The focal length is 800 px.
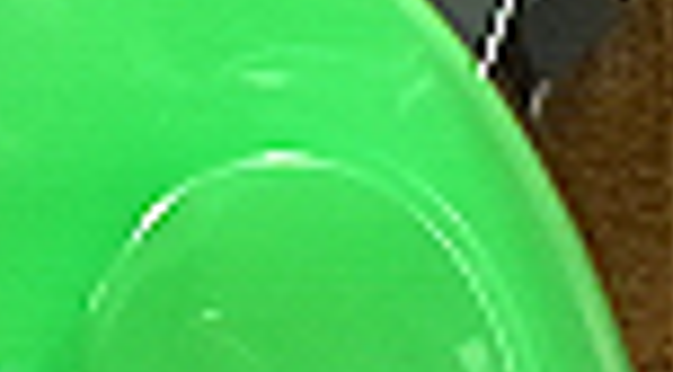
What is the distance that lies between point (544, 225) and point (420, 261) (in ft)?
0.193

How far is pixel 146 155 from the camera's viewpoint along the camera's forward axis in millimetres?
202

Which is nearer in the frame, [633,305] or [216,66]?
[216,66]

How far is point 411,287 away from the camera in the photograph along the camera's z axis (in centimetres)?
17.9

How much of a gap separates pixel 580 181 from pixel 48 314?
621mm

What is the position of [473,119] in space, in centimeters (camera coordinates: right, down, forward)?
(2.4, -1.1, 13.5)

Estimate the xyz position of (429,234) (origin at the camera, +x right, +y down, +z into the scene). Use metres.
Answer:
(0.021, 0.011, 0.178)

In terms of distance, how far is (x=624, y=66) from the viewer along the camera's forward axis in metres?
0.718

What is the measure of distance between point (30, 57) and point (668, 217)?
0.657 metres

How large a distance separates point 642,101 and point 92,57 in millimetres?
629

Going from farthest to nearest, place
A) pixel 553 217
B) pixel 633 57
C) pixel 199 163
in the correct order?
pixel 633 57
pixel 199 163
pixel 553 217

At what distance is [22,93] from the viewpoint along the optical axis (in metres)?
0.197

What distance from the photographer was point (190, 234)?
0.673 feet

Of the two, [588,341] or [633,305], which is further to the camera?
[633,305]

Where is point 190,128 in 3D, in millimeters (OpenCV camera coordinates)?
(-34, -14, 195)

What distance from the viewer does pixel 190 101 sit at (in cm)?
19.1

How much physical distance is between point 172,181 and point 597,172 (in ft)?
2.016

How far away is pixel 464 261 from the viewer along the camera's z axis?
174mm

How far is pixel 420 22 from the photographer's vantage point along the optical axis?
0.447ft

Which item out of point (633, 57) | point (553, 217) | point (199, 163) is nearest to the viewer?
point (553, 217)

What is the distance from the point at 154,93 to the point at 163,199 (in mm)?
30

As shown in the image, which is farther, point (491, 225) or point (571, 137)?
point (571, 137)

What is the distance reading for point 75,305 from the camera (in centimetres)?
22.0
